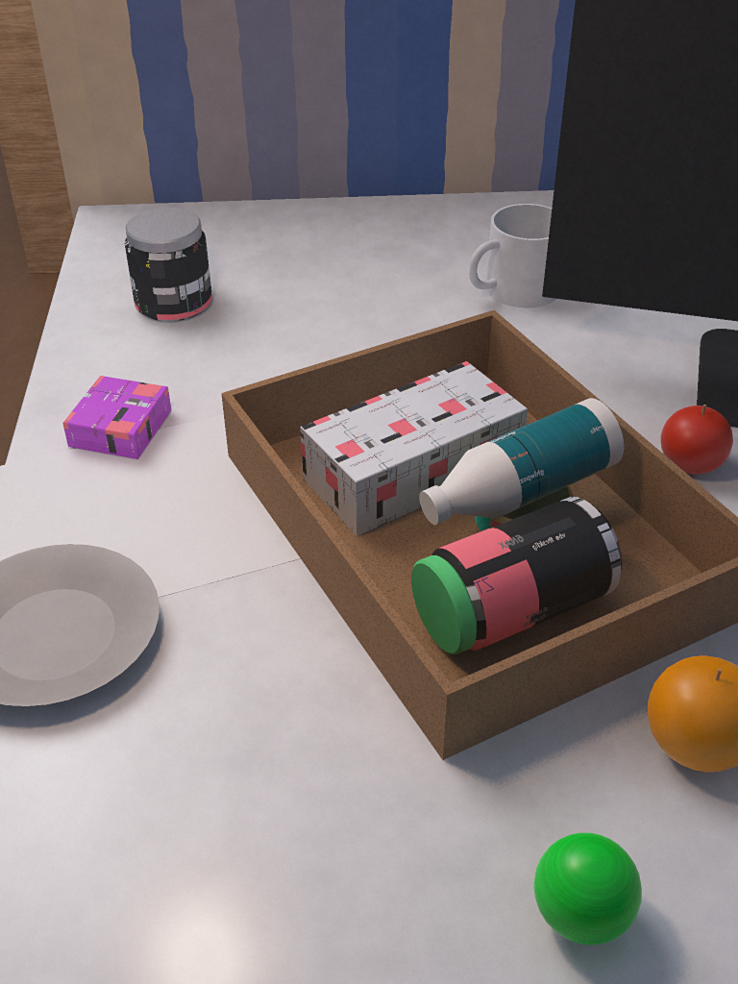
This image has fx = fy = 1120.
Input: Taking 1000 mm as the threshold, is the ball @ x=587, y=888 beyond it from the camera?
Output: no
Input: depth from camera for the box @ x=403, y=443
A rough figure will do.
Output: Looks like 987 mm.
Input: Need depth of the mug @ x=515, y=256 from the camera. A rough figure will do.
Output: 1244 mm from the camera.
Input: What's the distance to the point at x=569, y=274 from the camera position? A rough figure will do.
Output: Its depth is about 1138 mm.
